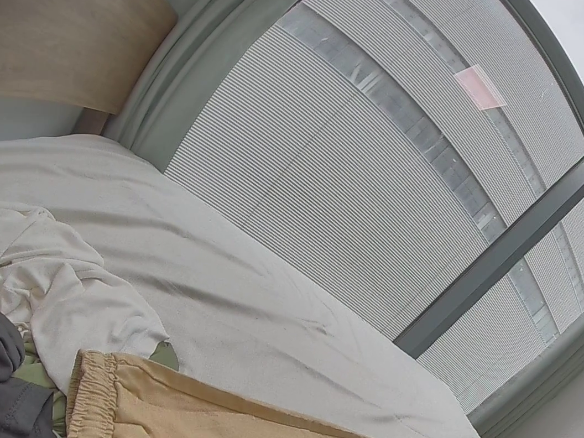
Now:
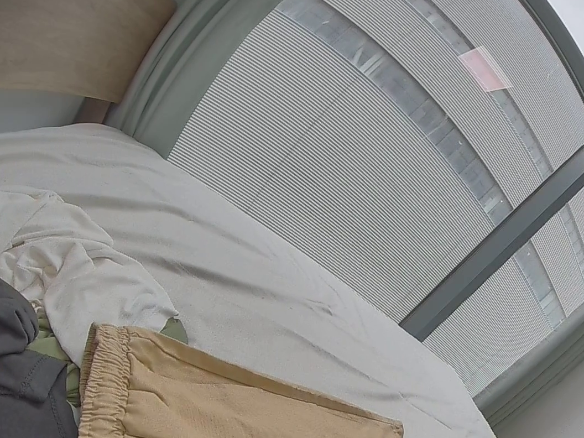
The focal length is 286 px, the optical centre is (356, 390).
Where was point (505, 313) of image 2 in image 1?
[499, 330]
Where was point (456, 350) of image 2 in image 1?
[449, 367]
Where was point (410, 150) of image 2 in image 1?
[405, 169]
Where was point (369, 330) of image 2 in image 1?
[364, 349]
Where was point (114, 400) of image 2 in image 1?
[99, 435]
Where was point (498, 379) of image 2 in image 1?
[492, 396]
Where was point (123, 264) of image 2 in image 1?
[113, 285]
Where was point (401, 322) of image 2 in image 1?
[395, 340]
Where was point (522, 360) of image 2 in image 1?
[516, 376]
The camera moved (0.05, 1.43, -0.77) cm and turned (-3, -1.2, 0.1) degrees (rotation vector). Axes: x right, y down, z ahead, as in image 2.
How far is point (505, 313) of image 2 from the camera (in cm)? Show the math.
Same point in image 1: (499, 330)
Lens distortion: too large to triangulate
Estimated depth ≈ 145.8 cm
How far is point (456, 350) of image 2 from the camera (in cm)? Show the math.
Same point in image 1: (449, 367)
Lens distortion: small
Corrected for the turn = (449, 367) rotated by (3, 1.2, -0.1) degrees = (456, 351)
Shift in y = 351 − 350 = 1 px, too small to triangulate
Estimated depth ≈ 156.4 cm
